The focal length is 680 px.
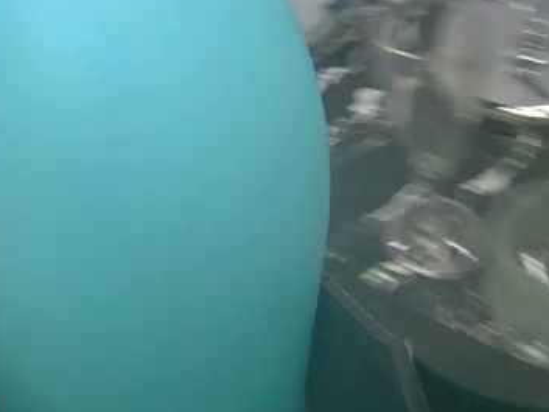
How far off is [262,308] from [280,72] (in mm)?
34

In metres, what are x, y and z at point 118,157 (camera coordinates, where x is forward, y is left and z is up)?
(0.079, 0.019, 0.006)

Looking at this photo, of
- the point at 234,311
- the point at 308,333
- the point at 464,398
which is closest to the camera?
the point at 464,398

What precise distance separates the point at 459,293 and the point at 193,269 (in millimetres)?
442

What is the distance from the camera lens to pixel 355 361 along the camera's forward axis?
108 millimetres

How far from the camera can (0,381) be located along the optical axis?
3.78 inches

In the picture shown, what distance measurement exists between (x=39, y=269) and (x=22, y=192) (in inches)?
0.43

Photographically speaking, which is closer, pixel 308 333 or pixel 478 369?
pixel 478 369

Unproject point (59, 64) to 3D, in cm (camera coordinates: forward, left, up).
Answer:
(7.5, 2.5, 1.6)

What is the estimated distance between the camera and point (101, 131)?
7.7 cm

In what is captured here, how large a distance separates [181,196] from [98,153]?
0.039ft

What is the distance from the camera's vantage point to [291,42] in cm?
9.4

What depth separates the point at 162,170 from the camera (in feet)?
0.266

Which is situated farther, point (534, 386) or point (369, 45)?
point (369, 45)

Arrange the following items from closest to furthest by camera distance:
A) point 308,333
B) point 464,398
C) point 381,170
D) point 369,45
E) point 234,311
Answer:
1. point 464,398
2. point 234,311
3. point 308,333
4. point 381,170
5. point 369,45

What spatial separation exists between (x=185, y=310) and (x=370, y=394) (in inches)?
1.19

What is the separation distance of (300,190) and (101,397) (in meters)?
0.041

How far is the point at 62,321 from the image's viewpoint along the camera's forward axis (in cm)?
8.7

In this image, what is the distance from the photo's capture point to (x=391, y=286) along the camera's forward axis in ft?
1.696

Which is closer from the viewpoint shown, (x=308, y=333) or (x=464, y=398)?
(x=464, y=398)

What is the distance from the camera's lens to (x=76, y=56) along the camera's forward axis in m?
0.075

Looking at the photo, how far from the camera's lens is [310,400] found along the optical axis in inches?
5.35

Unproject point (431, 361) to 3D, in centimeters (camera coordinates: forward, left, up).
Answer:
(8.8, -1.9, -1.9)
